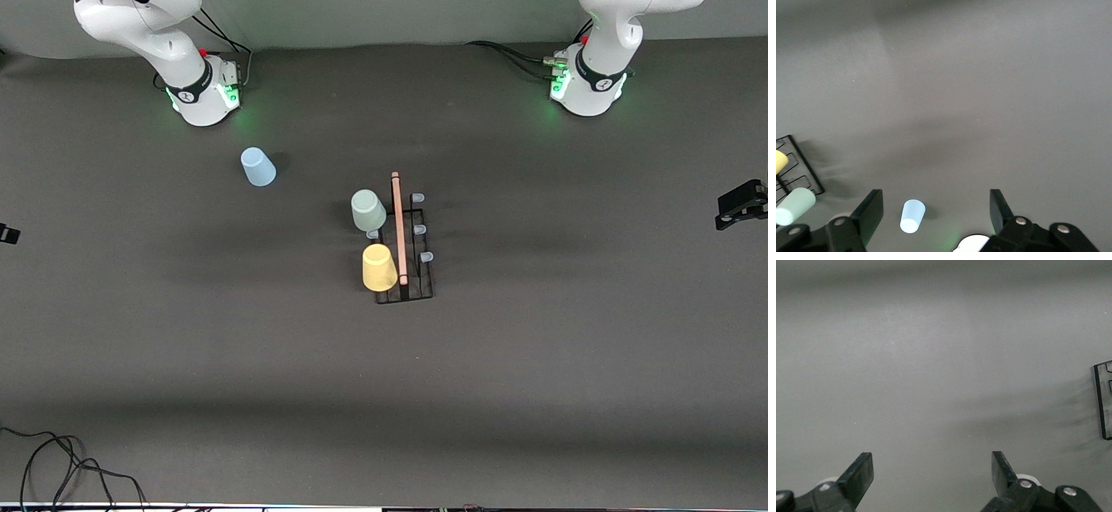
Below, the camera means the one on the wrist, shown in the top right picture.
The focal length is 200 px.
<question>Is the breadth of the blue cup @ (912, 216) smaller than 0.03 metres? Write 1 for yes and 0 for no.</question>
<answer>0</answer>
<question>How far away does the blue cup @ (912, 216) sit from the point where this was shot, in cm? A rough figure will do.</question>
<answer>About 64 centimetres.</answer>
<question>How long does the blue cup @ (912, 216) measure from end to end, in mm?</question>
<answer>106 millimetres.</answer>
